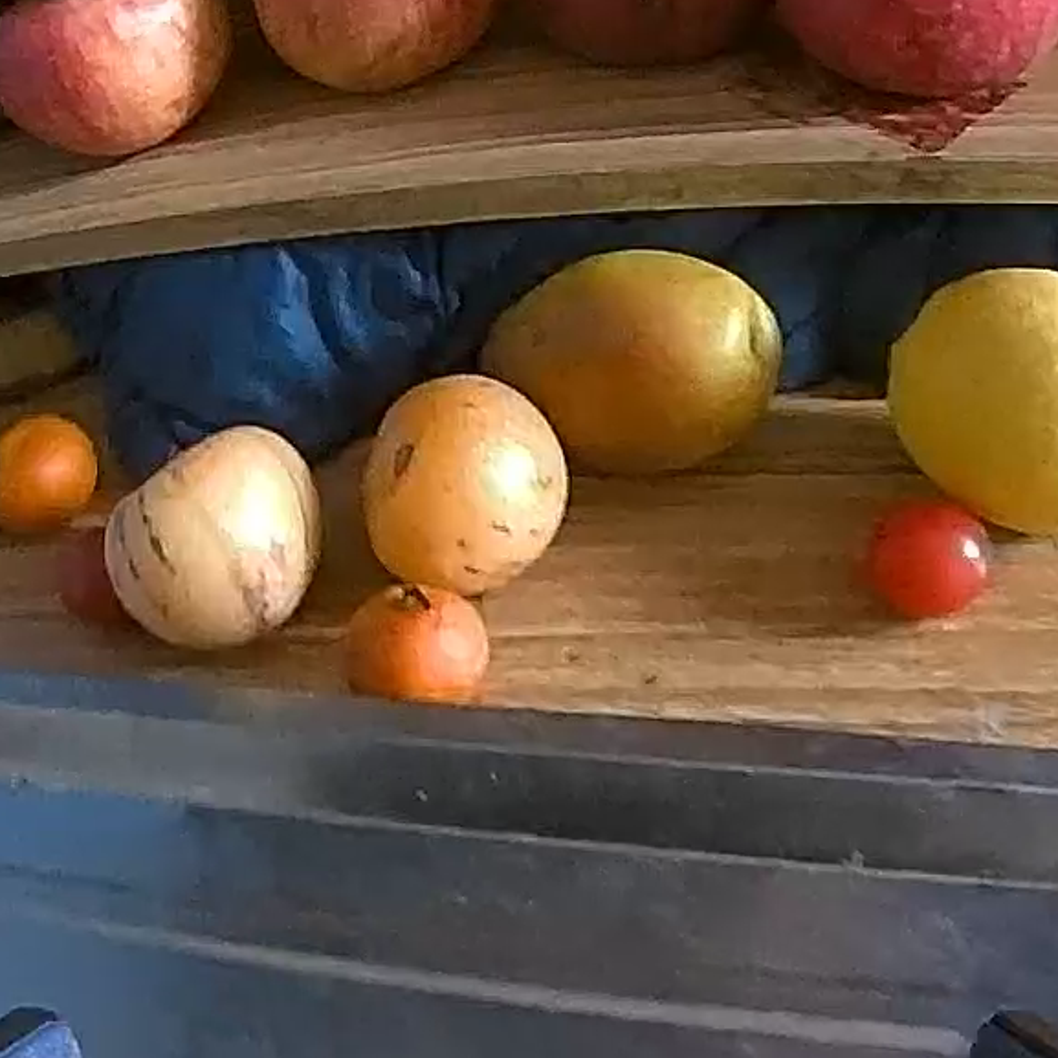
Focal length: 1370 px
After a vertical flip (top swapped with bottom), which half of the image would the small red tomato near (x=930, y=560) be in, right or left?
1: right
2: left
1
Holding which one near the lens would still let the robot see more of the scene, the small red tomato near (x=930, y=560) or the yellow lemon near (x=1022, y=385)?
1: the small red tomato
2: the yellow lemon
1
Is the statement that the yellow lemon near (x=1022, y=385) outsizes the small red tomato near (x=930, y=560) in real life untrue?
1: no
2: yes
1
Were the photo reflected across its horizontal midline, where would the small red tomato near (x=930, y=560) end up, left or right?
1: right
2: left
1
